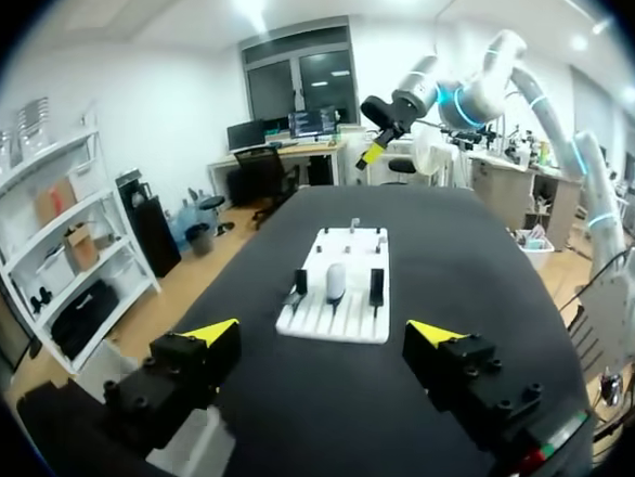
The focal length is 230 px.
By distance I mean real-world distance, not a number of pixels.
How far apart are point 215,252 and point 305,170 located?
1.27 meters

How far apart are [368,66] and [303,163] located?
1.51 metres

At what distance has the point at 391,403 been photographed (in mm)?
189

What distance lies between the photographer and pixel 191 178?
7.520ft

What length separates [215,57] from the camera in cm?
217.1

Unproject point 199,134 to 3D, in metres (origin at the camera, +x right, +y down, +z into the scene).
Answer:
(-1.434, -1.260, 2.308)

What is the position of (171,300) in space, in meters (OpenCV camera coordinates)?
(-1.139, 0.483, 1.471)

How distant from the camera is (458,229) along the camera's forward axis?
1.578 ft

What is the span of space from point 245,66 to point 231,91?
48.4 cm

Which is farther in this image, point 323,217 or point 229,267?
point 323,217

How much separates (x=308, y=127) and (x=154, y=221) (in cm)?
181.7

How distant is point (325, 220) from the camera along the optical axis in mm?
609

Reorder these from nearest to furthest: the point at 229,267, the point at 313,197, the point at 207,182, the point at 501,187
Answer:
the point at 229,267 → the point at 313,197 → the point at 501,187 → the point at 207,182

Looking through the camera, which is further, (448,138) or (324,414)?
(448,138)

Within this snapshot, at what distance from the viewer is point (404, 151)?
7.035 feet

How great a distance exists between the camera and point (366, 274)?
0.38 metres

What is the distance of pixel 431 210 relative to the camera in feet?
1.93

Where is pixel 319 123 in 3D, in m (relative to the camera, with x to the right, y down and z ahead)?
(0.014, -1.241, 2.235)

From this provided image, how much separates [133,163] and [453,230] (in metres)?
2.40

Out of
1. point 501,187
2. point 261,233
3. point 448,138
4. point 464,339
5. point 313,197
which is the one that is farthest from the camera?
point 448,138

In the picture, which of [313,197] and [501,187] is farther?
[501,187]

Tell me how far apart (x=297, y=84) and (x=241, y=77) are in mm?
909

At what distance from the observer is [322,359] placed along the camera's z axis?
0.26 meters
